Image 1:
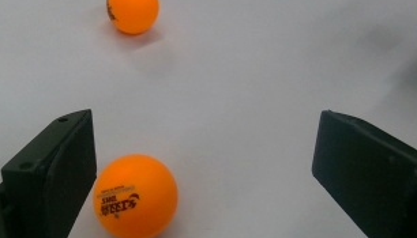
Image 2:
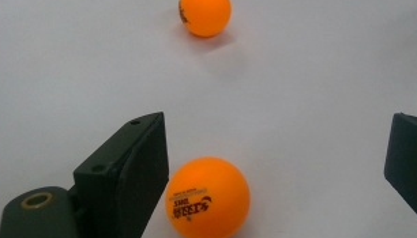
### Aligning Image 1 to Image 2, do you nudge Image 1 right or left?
right

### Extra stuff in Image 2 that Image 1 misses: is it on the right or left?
left

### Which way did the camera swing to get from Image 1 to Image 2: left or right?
left

